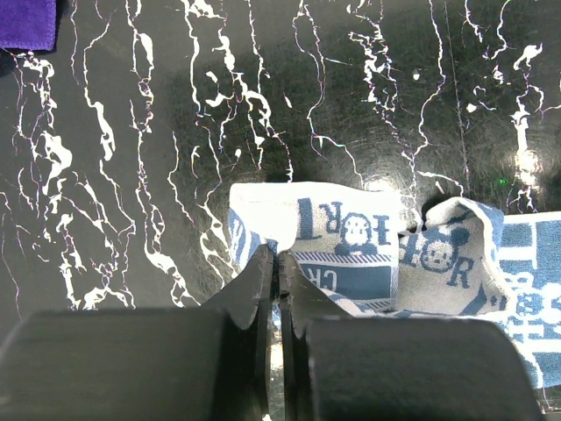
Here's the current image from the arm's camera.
From the viewpoint of this photo, point (67, 162) is 12 in away.
In this image, the depth of point (24, 35) is roughly 12 in.
From the viewpoint of this photo, point (503, 208) is 10 in away.
The z-distance from the camera to point (444, 310) is 10 in.
From point (165, 129) to point (276, 37) it is 5 in.
Seen from the camera, point (506, 96) lies at a depth of 10 in.
In this image, the depth of point (165, 129) is roughly 12 in.
The range from the camera to point (276, 37) is 11 in.
